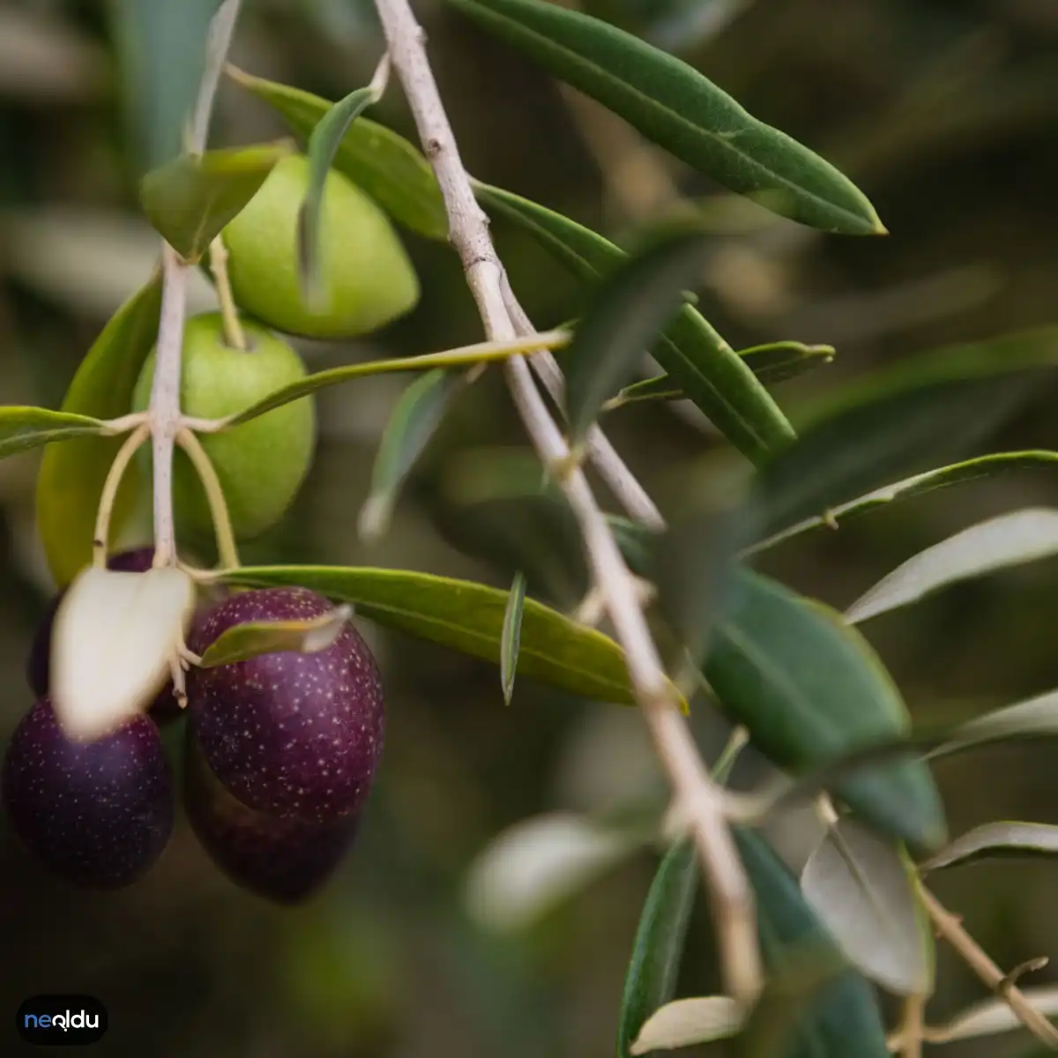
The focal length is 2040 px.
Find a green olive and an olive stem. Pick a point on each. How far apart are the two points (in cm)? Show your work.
Green olive: at (248, 445), depth ≈ 20.6 cm
Olive stem: at (112, 493), depth ≈ 18.8 cm
Gap in the image plane ≈ 1.1 cm
Depth gap = 20.6 - 18.8 = 1.8 cm
Total distance = √(gap in the image plane² + depth gap²) = √(1.1² + 1.8²) = 2.1 cm
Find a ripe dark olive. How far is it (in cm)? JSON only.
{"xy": [289, 714], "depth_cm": 17.9}
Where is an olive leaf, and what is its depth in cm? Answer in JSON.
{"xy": [464, 620], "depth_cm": 18.5}
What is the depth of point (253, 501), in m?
0.209
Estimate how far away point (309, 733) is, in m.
0.179
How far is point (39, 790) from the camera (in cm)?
18.7
